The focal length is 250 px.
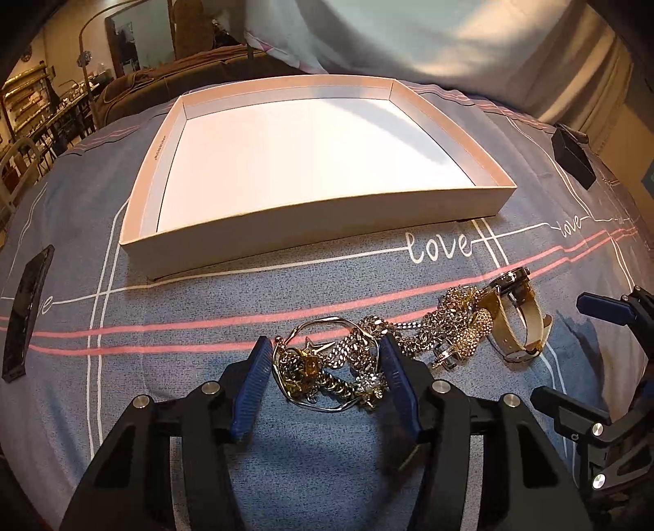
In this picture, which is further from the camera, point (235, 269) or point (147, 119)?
point (147, 119)

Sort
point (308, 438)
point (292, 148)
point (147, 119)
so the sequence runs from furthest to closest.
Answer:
point (147, 119) > point (292, 148) > point (308, 438)

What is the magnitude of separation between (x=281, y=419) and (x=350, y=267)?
0.094 meters

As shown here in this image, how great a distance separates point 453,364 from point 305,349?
8.3cm

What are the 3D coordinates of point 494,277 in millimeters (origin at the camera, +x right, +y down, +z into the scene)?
(129, 2, 162)

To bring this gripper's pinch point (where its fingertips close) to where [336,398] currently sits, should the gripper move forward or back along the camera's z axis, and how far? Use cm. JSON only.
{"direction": "back", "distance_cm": 1.9}

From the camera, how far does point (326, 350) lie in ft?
0.410

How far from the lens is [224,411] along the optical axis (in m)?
0.065

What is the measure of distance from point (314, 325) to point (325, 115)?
0.243m

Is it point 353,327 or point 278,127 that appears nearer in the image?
point 353,327

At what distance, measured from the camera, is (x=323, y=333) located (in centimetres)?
13.0

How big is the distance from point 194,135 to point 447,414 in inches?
12.32

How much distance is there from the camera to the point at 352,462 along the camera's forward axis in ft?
0.301

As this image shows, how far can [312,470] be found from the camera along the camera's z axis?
0.089 m

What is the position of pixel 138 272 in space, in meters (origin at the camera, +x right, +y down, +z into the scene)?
(-0.132, -0.002, 0.140)

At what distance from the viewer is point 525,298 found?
0.465 ft

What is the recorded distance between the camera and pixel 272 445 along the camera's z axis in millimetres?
95

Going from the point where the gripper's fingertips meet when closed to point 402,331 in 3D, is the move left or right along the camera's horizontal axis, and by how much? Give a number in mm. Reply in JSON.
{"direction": "right", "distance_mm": 43}

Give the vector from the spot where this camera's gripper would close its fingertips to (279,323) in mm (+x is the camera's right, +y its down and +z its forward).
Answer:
(-25, -9, 0)

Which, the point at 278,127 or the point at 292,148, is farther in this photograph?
the point at 278,127

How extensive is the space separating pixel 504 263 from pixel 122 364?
28.5cm

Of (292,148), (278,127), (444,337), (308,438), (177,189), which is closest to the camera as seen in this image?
(308,438)

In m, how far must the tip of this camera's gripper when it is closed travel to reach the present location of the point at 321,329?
0.007

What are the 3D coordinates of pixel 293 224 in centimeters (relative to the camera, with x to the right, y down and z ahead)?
(-1.9, -2.8, 13.6)

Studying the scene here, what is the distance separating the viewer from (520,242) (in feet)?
0.594

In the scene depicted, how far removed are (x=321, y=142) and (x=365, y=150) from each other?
0.140ft

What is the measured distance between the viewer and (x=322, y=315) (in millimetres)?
134
